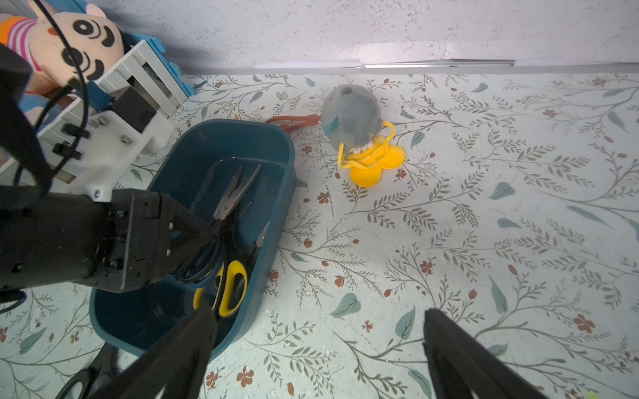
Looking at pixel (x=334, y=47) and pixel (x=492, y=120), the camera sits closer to pixel (x=492, y=120).
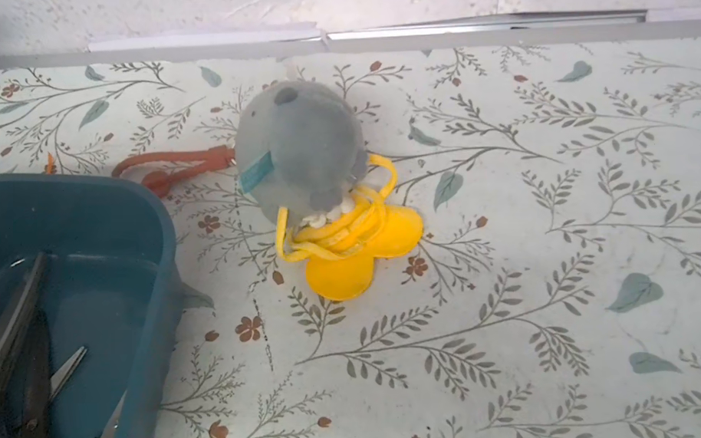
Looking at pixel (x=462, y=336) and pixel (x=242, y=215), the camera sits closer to pixel (x=462, y=336).
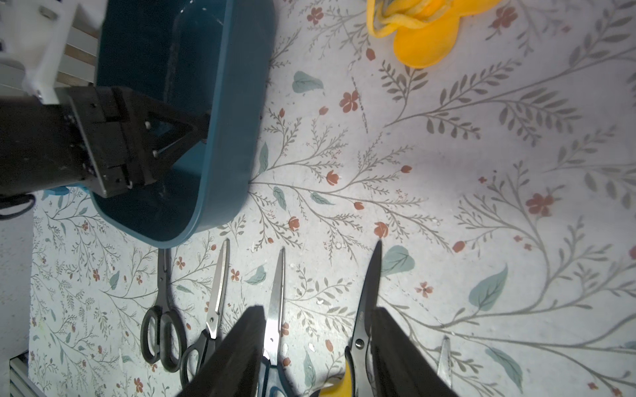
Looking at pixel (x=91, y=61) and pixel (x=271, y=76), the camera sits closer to pixel (x=271, y=76).
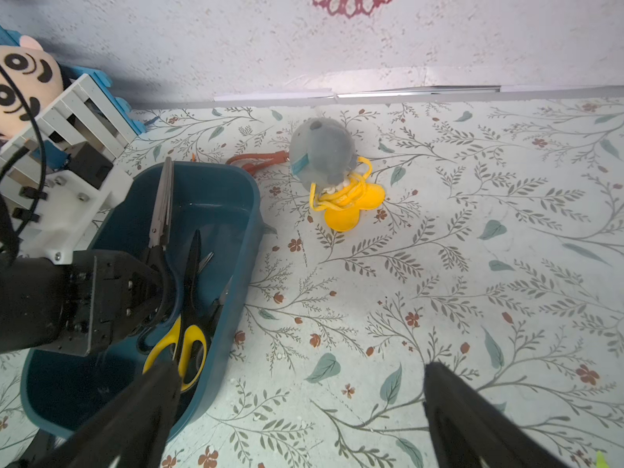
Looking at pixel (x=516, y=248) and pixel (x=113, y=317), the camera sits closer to pixel (x=113, y=317).
